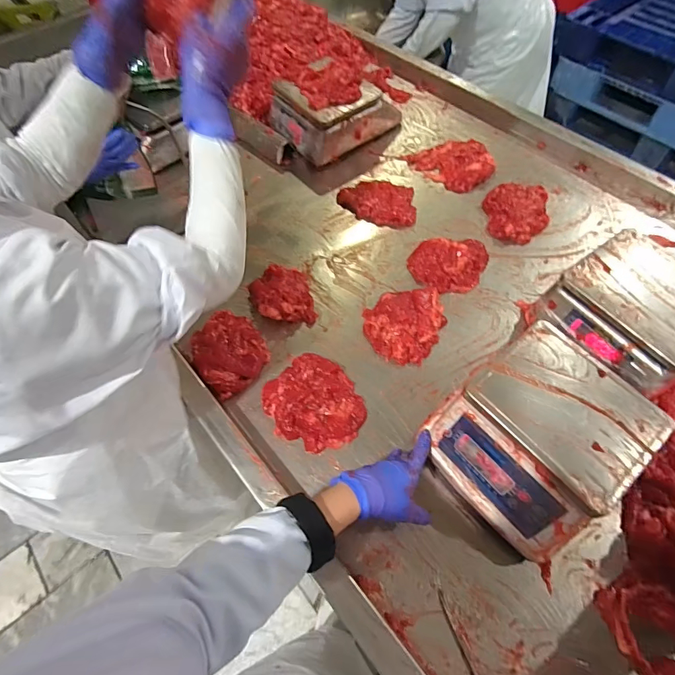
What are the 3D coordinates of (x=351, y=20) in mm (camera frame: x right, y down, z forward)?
(66, -1502, 1929)

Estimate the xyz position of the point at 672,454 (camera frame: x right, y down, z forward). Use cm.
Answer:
(49.7, 17.4, 60.1)

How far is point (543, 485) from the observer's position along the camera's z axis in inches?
19.71

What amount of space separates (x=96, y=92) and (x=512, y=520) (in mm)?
805

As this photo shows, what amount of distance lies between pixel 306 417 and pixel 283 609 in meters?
0.897

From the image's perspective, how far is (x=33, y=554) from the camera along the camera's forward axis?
1.362 meters

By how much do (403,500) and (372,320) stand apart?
343 millimetres

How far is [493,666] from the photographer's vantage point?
0.499 m

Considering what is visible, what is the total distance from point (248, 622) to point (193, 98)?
22.11 inches

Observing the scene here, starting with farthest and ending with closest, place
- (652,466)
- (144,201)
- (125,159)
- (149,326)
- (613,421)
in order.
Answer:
1. (144,201)
2. (125,159)
3. (652,466)
4. (613,421)
5. (149,326)

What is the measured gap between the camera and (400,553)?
56.6 centimetres

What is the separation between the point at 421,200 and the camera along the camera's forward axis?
0.943 metres

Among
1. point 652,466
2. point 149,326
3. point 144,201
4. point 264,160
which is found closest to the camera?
point 149,326

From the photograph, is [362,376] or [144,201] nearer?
[362,376]

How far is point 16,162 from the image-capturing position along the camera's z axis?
0.565m

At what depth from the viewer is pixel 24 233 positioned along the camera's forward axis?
1.245 feet

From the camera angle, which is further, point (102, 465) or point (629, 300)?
point (629, 300)

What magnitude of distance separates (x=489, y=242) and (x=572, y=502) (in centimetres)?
55.4

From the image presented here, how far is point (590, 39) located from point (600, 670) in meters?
2.269

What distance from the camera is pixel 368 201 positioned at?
0.896m

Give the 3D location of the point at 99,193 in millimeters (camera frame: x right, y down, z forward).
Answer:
(-512, -311, 889)

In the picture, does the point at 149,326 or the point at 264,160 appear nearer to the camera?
the point at 149,326

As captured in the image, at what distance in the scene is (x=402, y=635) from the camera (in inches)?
20.35
